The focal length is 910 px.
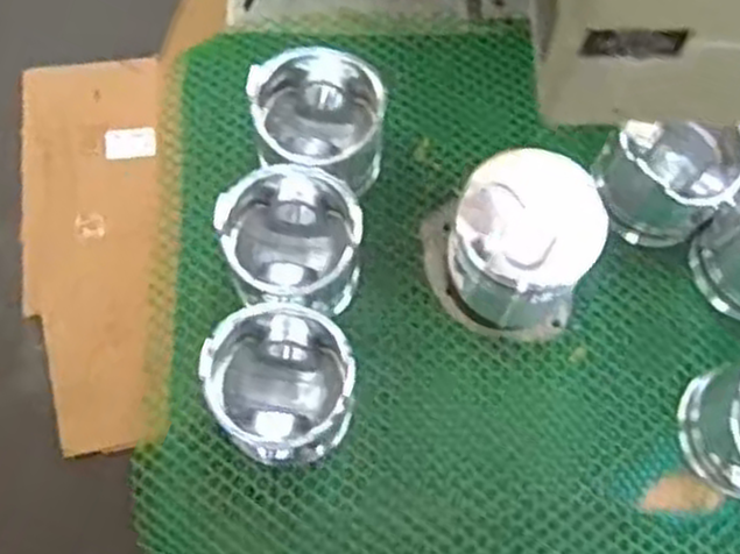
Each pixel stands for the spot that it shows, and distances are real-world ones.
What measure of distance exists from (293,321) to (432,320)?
11.7 centimetres

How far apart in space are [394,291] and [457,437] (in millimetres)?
114

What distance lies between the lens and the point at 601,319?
655mm

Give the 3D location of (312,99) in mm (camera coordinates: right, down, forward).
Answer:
(-41, -129, 660)

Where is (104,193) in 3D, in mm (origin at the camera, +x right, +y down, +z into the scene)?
(-462, -145, 1579)

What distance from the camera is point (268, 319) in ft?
1.888

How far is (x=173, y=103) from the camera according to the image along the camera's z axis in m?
0.722

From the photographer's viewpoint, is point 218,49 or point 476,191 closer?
point 476,191

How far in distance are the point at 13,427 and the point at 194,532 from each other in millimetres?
952

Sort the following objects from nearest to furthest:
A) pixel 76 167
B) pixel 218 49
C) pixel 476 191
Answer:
pixel 476 191, pixel 218 49, pixel 76 167

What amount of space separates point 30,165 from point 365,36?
997mm

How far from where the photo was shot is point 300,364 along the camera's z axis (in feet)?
1.979

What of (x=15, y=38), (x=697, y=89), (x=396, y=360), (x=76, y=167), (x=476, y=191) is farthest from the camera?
(x=15, y=38)

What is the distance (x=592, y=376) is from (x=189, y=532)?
0.974 ft

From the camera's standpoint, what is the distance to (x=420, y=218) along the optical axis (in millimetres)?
680

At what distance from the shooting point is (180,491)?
24.01 inches

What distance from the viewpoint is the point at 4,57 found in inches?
76.22

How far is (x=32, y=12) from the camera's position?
204.3 cm

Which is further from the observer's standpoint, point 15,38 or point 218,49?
point 15,38

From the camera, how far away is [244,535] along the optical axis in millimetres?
599

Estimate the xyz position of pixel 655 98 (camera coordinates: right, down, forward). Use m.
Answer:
(0.098, -0.062, 0.312)

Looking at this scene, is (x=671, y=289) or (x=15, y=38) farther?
(x=15, y=38)

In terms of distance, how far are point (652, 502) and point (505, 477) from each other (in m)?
0.101
